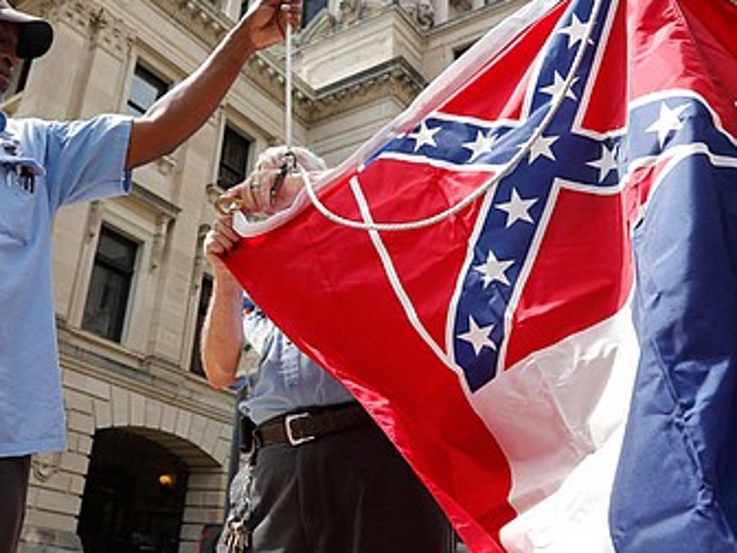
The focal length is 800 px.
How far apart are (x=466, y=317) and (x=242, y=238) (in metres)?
0.84

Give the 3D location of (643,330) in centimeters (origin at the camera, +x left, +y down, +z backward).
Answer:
(-52, 10, -167)

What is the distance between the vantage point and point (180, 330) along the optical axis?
16.3 m

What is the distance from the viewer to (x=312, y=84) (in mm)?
22600

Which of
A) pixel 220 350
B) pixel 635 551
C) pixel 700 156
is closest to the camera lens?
pixel 635 551

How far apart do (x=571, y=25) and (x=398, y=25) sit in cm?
2038

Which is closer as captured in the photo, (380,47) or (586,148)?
(586,148)

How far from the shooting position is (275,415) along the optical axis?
245 cm

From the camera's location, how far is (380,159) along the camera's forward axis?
107 inches

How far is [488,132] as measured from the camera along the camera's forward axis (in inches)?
104

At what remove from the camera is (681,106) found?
6.41ft

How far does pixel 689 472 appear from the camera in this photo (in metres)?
1.49

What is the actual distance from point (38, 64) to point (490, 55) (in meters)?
13.9

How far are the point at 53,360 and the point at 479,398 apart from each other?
42.1 inches

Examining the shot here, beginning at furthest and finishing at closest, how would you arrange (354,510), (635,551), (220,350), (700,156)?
(220,350) > (354,510) > (700,156) > (635,551)

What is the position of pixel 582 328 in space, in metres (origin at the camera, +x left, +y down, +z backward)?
(-0.49, 0.12, -2.02)

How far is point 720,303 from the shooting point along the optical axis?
1.60 meters

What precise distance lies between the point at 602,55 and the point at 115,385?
13710 mm

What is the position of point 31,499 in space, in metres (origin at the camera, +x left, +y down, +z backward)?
(5.61, 3.73, -12.62)

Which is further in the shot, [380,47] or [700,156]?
[380,47]

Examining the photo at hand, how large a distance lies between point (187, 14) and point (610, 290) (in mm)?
17138

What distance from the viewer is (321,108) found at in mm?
20892

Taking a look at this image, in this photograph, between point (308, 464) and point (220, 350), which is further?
point (220, 350)
